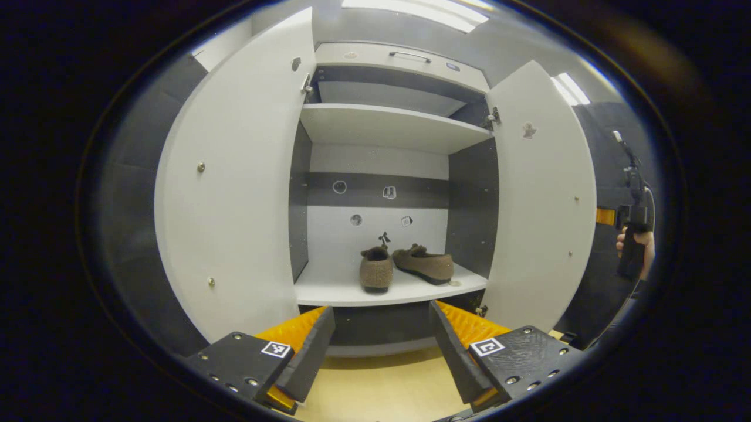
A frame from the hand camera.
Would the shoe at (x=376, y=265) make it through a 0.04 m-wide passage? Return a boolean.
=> False
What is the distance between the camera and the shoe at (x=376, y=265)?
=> The camera is 15.8 in from the shoe at (x=376, y=265).
